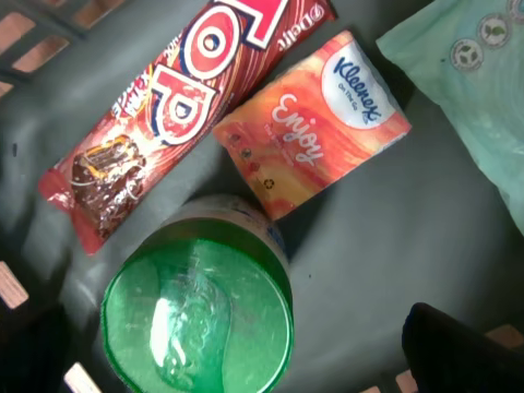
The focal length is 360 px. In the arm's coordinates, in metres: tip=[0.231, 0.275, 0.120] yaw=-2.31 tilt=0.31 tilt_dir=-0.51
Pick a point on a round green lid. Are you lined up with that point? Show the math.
Round green lid: pixel (198, 320)
Spot straight below the gripper: (233, 296)
Error right in the picture: about -0.011 m
Error up in the picture: about -0.009 m
Picture right, in the arm's axes = (cos(yaw), sin(yaw)) = (cos(-2.31), sin(-2.31)) = (-0.674, -0.739)
Picture up, in the arm's axes = (-sin(yaw), cos(yaw)) = (0.739, -0.674)
Move = error right * picture right + error up * picture up = -0.011 * (-0.674, -0.739) + (-0.009) * (0.739, -0.674) = (0.001, 0.014) m
Target = tip + move = (0.231, 0.275) + (0.001, 0.014) = (0.232, 0.289) m
Length of the move = sqrt(0.001^2 + 0.014^2) = 0.014 m
Lined up (within 0.02 m)? 0.014 < 0.02, so yes
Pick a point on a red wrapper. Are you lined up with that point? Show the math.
Red wrapper: pixel (219, 58)
Spot straight below the gripper: (233, 296)
Error right in the picture: about -0.011 m
Error up in the picture: about 0.085 m
Picture right, in the arm's axes = (cos(yaw), sin(yaw)) = (cos(-2.31), sin(-2.31)) = (-0.674, -0.739)
Picture up, in the arm's axes = (-sin(yaw), cos(yaw)) = (0.739, -0.674)
Move = error right * picture right + error up * picture up = -0.011 * (-0.674, -0.739) + 0.085 * (0.739, -0.674) = (0.070, -0.049) m
Target = tip + move = (0.231, 0.275) + (0.070, -0.049) = (0.301, 0.226) m
Length of the move = sqrt(0.070^2 + (-0.049)^2) = 0.085 m
Lined up (within 0.02 m)? 0.085 >= 0.02, so no
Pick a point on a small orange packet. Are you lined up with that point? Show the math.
Small orange packet: pixel (323, 119)
Spot straight below the gripper: (233, 296)
Error right in the picture: about 0.034 m
Error up in the picture: about 0.057 m
Picture right, in the arm's axes = (cos(yaw), sin(yaw)) = (cos(-2.31), sin(-2.31)) = (-0.674, -0.739)
Picture up, in the arm's axes = (-sin(yaw), cos(yaw)) = (0.739, -0.674)
Move = error right * picture right + error up * picture up = 0.034 * (-0.674, -0.739) + 0.057 * (0.739, -0.674) = (0.019, -0.064) m
Target = tip + move = (0.231, 0.275) + (0.019, -0.064) = (0.250, 0.211) m
Length of the move = sqrt(0.019^2 + (-0.064)^2) = 0.067 m
Lined up (within 0.02 m)? 0.067 >= 0.02, so no
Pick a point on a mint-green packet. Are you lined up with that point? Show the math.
Mint-green packet: pixel (486, 52)
Spot straight below the gripper: (233, 296)
Error right in the picture: about 0.103 m
Error up in the picture: about 0.086 m
Picture right, in the arm's axes = (cos(yaw), sin(yaw)) = (cos(-2.31), sin(-2.31)) = (-0.674, -0.739)
Picture up, in the arm's axes = (-sin(yaw), cos(yaw)) = (0.739, -0.674)
Move = error right * picture right + error up * picture up = 0.103 * (-0.674, -0.739) + 0.086 * (0.739, -0.674) = (-0.006, -0.134) m
Target = tip + move = (0.231, 0.275) + (-0.006, -0.134) = (0.225, 0.141) m
Length of the move = sqrt((-0.006)^2 + (-0.134)^2) = 0.134 m
Lined up (within 0.02 m)? 0.134 >= 0.02, so no
